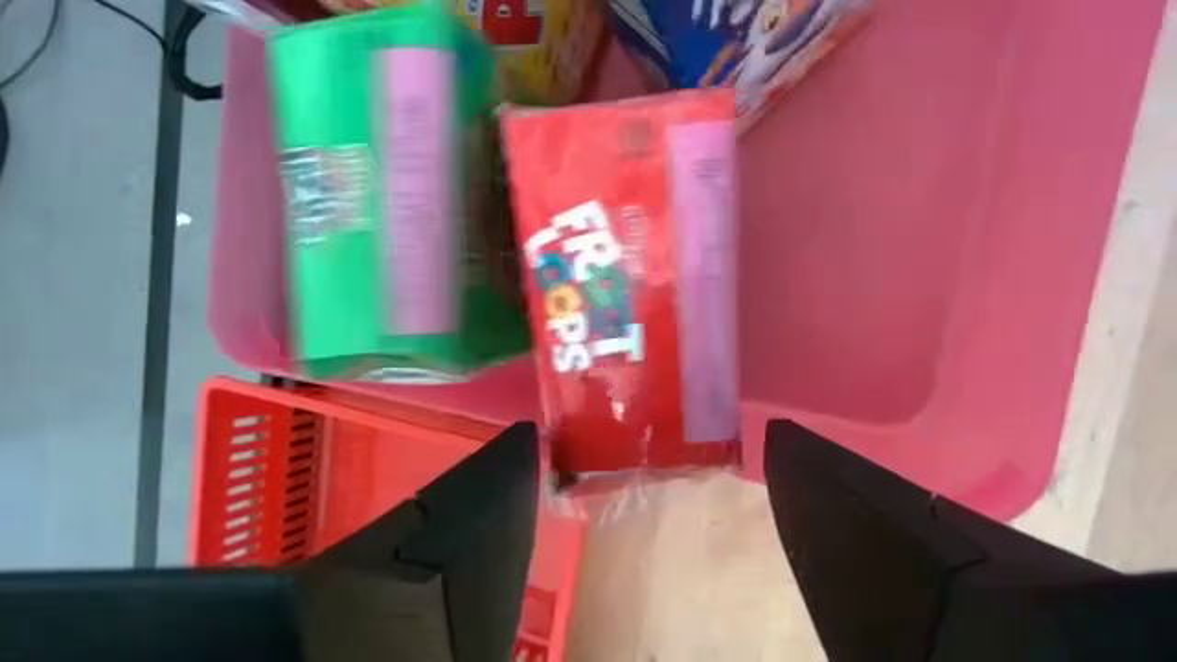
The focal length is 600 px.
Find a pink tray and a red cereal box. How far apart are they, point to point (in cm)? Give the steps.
Pink tray: at (920, 241), depth ≈ 19.7 cm
Red cereal box: at (635, 296), depth ≈ 9.8 cm
Difference across the image ≈ 10.5 cm
Depth difference = 19.7 − 9.8 = 9.9 cm
Distance = √(difference across the image² + depth difference²) = √(10.5² + 9.9²) = 14.4 cm
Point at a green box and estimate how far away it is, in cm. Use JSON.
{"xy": [377, 192], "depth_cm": 9.6}
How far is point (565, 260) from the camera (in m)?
0.098
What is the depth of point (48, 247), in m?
1.483
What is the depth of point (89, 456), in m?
1.503
